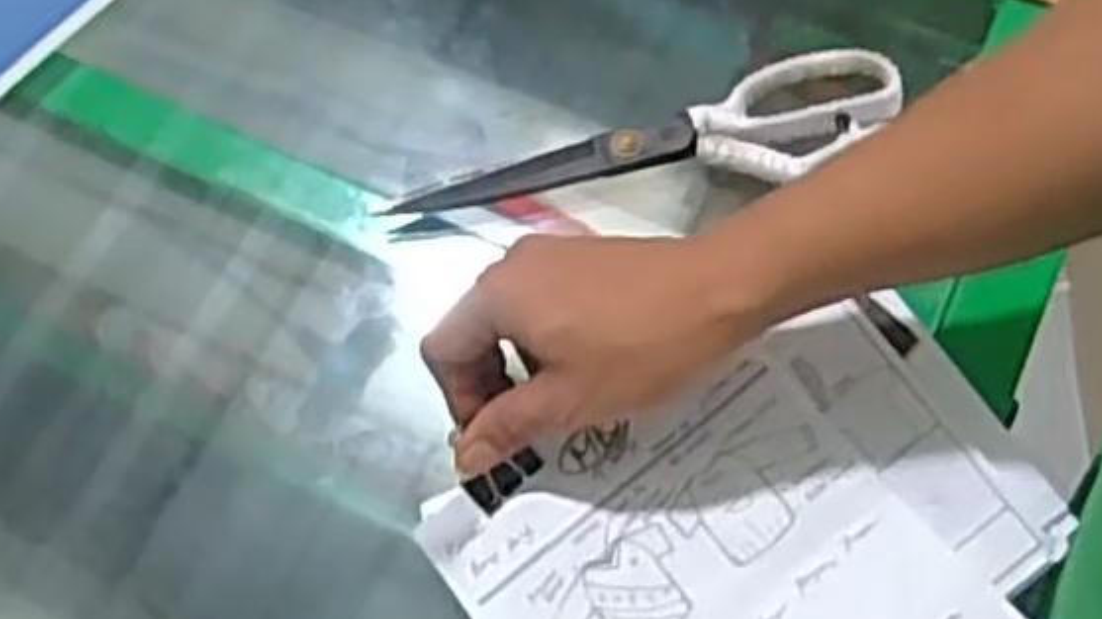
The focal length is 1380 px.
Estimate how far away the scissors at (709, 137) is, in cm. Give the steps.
Edge pixels: (404, 227), (884, 56)
Actual size across the view ≈ 23.5 cm
Apparent size = √((884 − 404)² + (227 − 56)²) = 510 px
Distance from the camera = focal length × actual size / apparent size = 1380 × 23.5 / 510 = 63.6 cm
